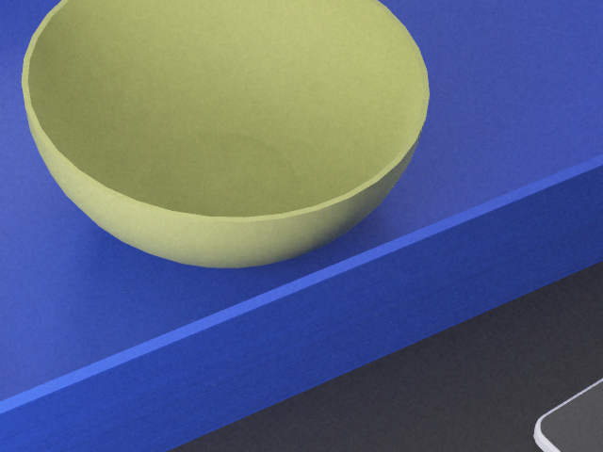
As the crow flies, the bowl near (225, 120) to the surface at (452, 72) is 135 millimeters.
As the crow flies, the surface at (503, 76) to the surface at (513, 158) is 65 millimeters.
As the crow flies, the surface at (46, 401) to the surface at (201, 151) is 239 millimeters.
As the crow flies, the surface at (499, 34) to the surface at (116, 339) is 312 millimeters.
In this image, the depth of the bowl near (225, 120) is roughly 1074 millimeters.
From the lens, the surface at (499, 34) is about 1146 millimeters away.
